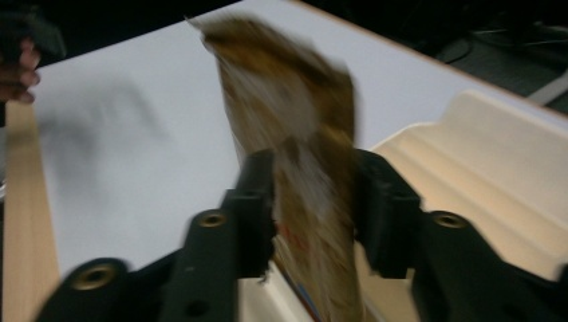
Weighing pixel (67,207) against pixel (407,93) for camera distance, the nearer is pixel (67,207).
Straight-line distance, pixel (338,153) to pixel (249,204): twenty-seven millimetres.
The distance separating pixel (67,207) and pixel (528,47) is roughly two thousand one hundred twelve millimetres.
